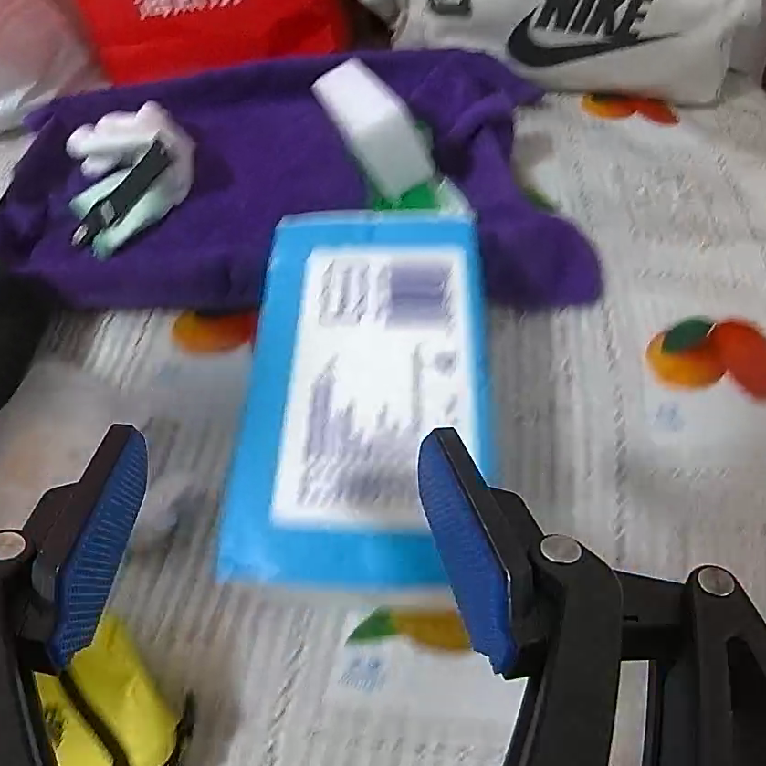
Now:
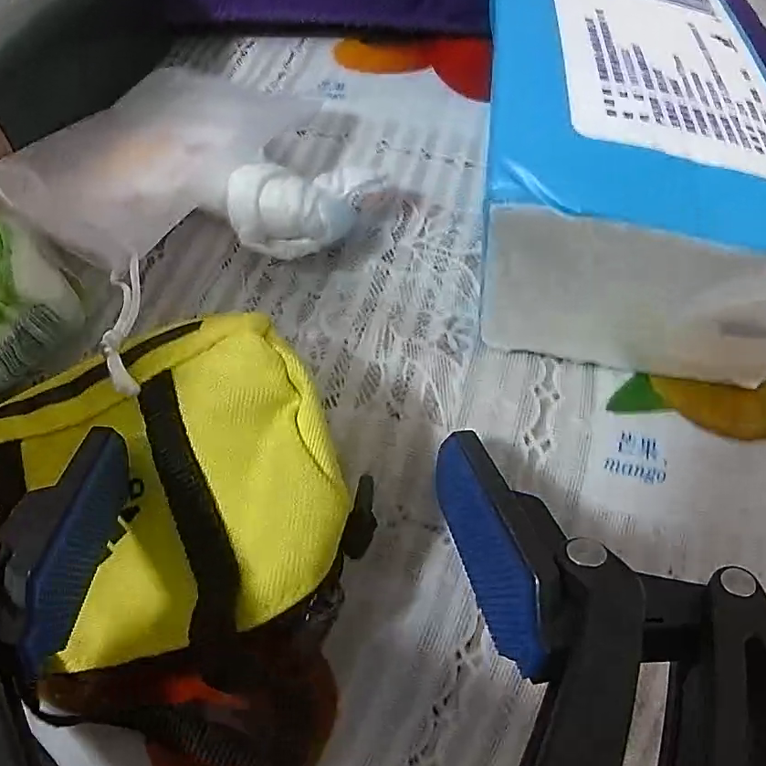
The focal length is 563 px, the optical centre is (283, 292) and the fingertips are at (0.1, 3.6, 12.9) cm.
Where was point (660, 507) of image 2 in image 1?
[375, 706]
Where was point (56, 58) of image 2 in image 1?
out of view
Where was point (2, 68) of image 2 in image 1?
out of view
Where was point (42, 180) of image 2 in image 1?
out of view
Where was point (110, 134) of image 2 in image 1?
[13, 433]
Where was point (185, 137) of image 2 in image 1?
[66, 441]
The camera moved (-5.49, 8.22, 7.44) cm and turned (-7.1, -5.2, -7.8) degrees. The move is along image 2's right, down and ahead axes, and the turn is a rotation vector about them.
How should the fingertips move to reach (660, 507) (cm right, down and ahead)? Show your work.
Match in image 1: (375, 706)
Lens distortion: too large to triangulate
Depth by eye ~ 10.3 cm
Right of the camera ~ 8.8 cm
Down from the camera ~ 5.0 cm
From the fingertips = (right, down, depth) - fingertips = (8.8, 5.0, 10.3) - (0.1, 3.6, 12.9) = (8.7, 1.4, -2.6) cm
Between the fingers? no
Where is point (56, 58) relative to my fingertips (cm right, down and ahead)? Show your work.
Match in image 1: out of view, so can't triangulate
Depth by eye ~ 18.6 cm
Right of the camera ~ -8.5 cm
Down from the camera ~ -8.8 cm
From the fingertips = (right, down, depth) - fingertips = (-8.5, -8.8, 18.6) - (0.1, 3.6, 12.9) = (-8.6, -12.4, 5.7) cm
Between the fingers? no
